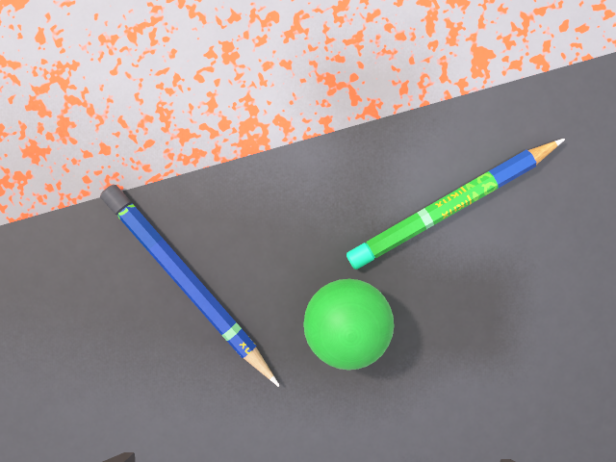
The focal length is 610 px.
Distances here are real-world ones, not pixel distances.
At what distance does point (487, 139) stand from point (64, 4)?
21.7 centimetres

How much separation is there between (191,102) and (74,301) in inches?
4.63

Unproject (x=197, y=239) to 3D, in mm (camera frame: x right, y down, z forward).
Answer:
(-56, 4, 307)

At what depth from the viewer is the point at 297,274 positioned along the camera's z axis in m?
0.307

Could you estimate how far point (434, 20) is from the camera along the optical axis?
0.968 ft

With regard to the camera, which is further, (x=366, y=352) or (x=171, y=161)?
(x=171, y=161)

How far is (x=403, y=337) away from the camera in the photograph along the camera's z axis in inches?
12.18

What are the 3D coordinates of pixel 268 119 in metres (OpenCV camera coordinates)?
(-0.020, -0.055, 0.302)

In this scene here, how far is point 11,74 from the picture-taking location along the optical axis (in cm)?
30.2

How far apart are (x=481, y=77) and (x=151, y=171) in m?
0.170

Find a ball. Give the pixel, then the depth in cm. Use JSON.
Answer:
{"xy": [348, 323], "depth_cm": 26.6}

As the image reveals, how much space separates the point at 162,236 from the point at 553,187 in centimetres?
19.8

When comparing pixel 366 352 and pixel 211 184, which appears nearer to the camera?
pixel 366 352

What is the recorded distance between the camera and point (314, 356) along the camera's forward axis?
1.022 ft

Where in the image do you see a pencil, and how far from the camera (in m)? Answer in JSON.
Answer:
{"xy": [185, 278], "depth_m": 0.300}

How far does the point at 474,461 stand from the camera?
0.315m

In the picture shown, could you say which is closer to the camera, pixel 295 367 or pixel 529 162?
pixel 529 162

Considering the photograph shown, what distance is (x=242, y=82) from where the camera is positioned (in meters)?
0.300

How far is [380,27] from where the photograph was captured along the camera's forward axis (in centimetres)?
29.6
